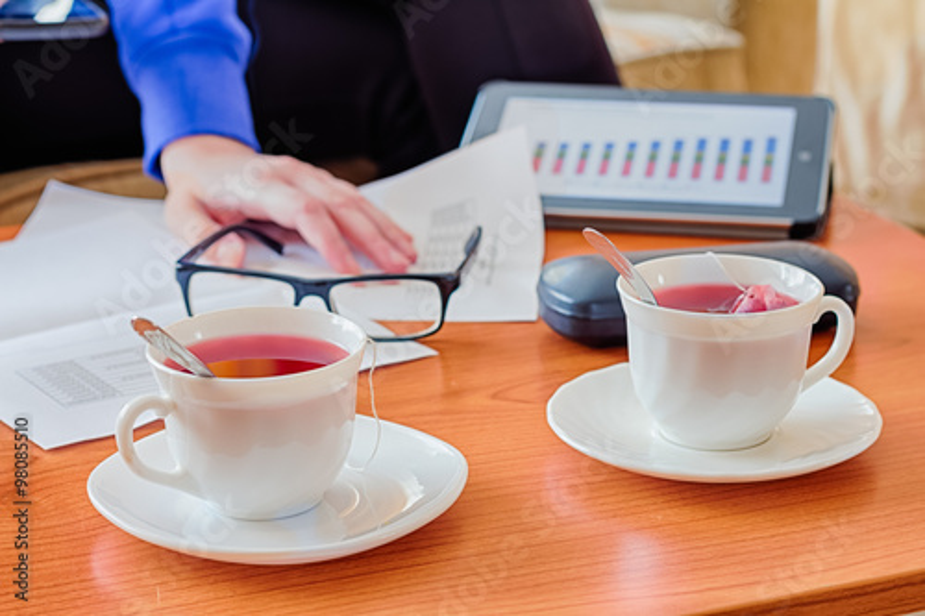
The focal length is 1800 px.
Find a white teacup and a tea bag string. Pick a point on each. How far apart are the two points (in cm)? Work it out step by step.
White teacup: at (254, 417), depth ≈ 64.7 cm
Tea bag string: at (372, 413), depth ≈ 77.8 cm
Offset in the image plane ≈ 3.7 cm
Depth offset = 77.8 - 64.7 = 13.1 cm
Straight-line distance = √(offset in the image plane² + depth offset²) = √(3.7² + 13.1²) = 13.6 cm
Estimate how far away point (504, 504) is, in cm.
69.9
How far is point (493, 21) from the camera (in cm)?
128.7
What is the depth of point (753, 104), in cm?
111.3
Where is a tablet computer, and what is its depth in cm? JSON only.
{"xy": [670, 156], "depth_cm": 107.6}
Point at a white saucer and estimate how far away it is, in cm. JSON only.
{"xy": [306, 535], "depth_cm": 65.6}
